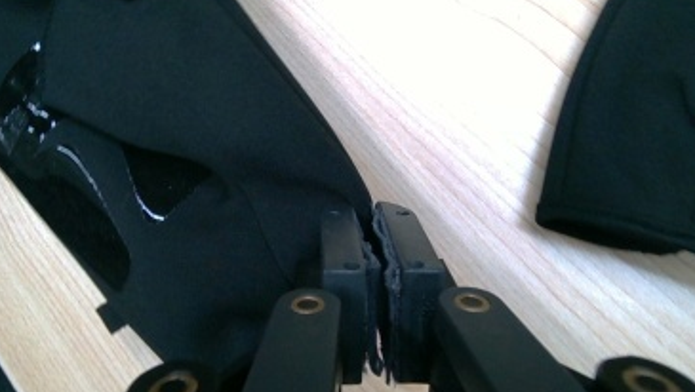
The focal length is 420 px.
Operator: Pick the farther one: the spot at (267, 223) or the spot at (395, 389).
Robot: The spot at (395, 389).
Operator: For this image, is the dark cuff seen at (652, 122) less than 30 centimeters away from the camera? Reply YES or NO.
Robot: YES.
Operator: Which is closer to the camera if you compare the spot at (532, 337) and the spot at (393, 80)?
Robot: The spot at (532, 337).
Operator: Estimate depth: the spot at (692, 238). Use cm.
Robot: 12.6 centimeters.
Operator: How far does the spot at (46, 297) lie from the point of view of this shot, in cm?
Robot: 15.5 centimeters.
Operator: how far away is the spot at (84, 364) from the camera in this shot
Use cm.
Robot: 14.9 centimeters.
